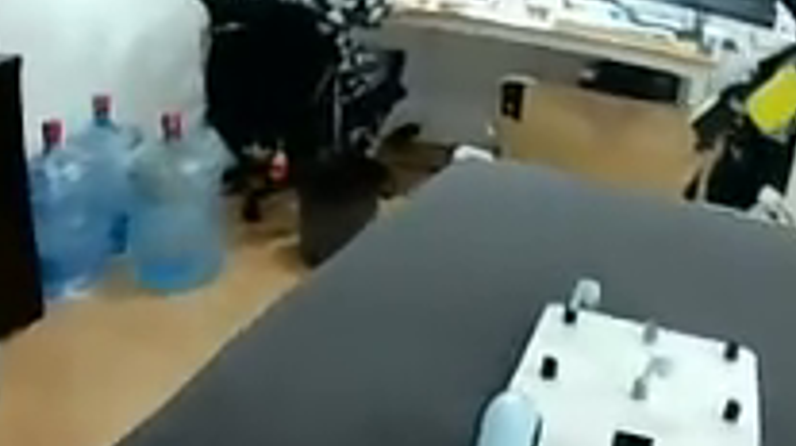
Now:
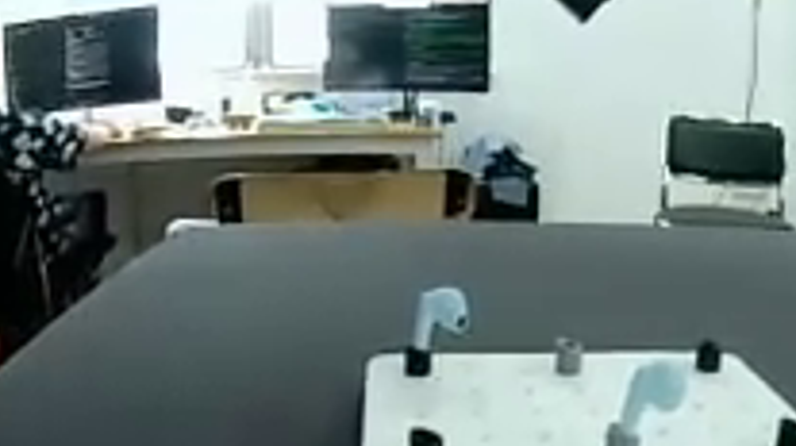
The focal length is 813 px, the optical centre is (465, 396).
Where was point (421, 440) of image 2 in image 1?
[548, 361]
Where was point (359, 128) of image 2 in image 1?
[645, 43]
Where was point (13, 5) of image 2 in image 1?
out of view
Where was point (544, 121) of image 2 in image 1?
out of view
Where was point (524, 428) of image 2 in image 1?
[605, 365]
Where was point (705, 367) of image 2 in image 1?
[728, 356]
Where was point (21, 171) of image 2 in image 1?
[331, 23]
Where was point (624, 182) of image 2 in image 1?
out of view
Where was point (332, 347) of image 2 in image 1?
[533, 287]
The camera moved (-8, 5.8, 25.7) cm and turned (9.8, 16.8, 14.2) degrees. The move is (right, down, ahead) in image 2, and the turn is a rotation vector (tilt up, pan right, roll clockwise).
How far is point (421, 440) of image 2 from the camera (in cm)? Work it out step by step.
Match in image 1: (548, 361)
Lens distortion: small
Without the rotation = (548, 361) rotated by (-9.8, -16.8, -14.2) degrees = (315, 511)
Shift in x = 315 − 421 = -106 px
Pixels from centre = 315 − 465 = -150 px
Depth = (focal length × move right − pixels from centre × move ahead) / shift = (813 × (-8) − (-150) × 25.7) / (-106) = (-6504 − (-3855)) / (-106) = -2649 / (-106) = 25.0 cm
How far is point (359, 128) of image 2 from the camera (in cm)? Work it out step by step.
Match in image 1: (645, 43)
Lens distortion: too large to triangulate
Depth ≈ 216.5 cm
